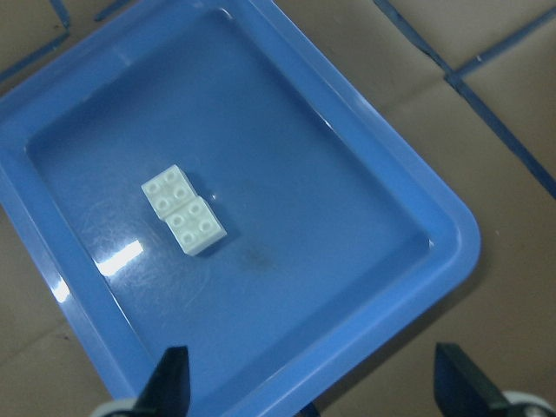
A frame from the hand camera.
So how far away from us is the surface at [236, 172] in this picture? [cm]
~32.6 centimeters
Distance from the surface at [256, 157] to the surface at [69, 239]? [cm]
~16.5 centimeters
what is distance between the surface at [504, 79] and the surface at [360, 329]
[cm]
~22.6 centimeters
